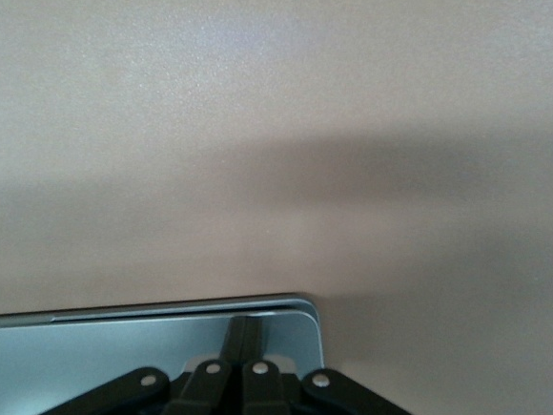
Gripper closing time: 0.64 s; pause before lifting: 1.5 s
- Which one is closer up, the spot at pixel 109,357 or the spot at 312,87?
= spot at 312,87
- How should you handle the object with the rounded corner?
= Grip it gently by its raised rim so its smooth surface doesn't get scratched.
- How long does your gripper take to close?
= My gripper takes 0.64 s to close.
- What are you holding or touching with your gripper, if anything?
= Unclear; possibly the shiny object beneath it
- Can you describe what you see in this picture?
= A black gripper with round screw heads is in front of a shiny, grey-blue object with a rounded corner, next to a plain beige surface with soft shadows.
